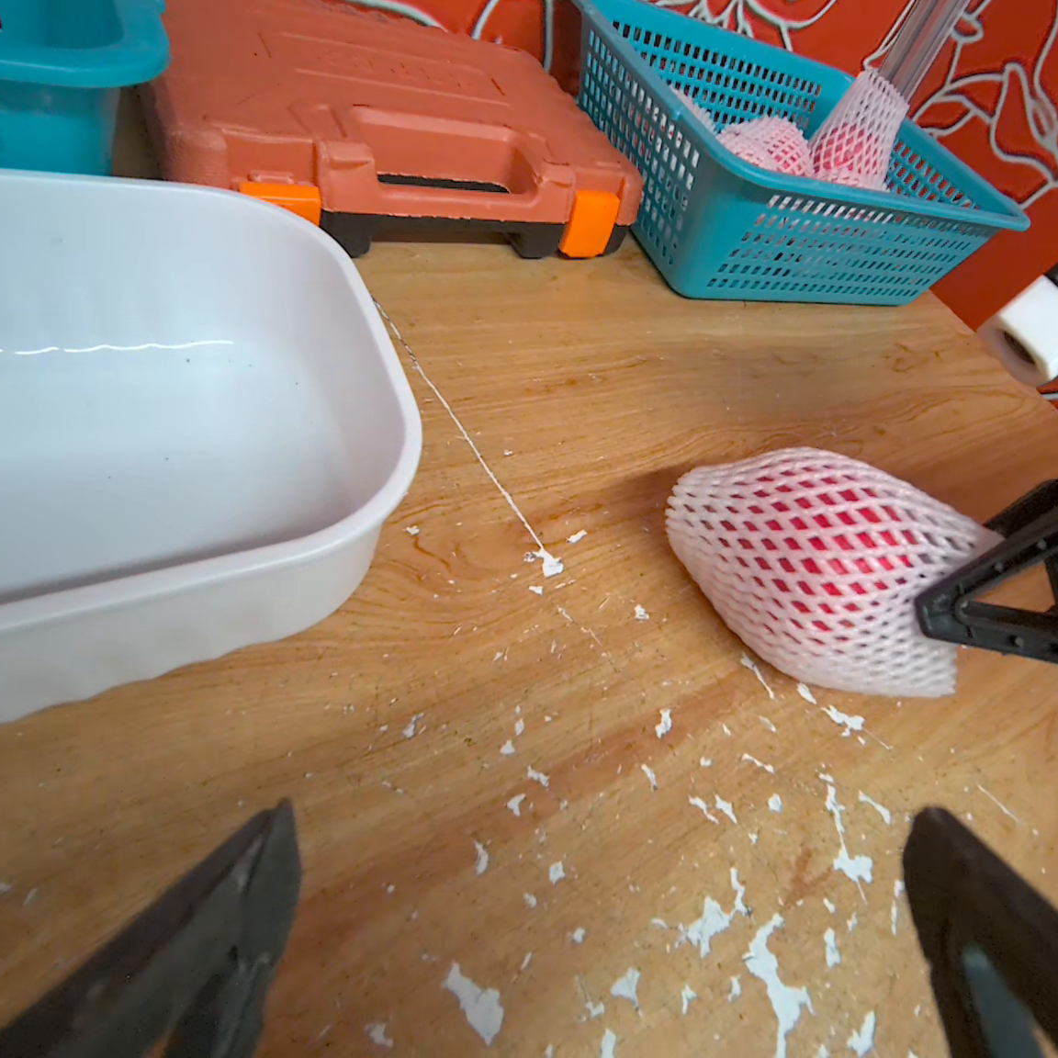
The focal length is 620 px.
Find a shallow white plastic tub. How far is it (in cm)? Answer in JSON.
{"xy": [65, 412], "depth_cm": 22.5}
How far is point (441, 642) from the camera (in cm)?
22.5
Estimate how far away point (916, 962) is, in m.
0.214
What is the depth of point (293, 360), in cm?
26.6
